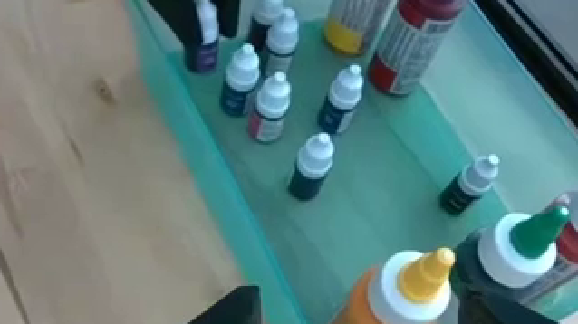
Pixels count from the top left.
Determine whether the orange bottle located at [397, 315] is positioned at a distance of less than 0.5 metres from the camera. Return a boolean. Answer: true
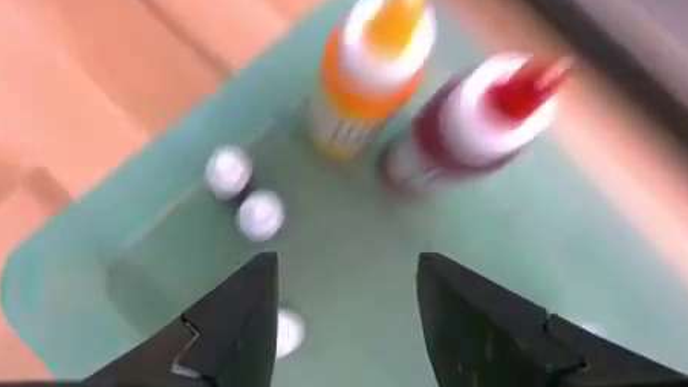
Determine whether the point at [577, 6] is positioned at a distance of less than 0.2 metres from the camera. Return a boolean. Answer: false
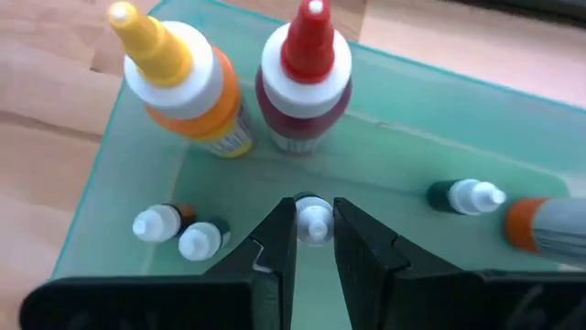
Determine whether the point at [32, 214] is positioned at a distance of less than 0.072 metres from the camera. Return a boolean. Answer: false
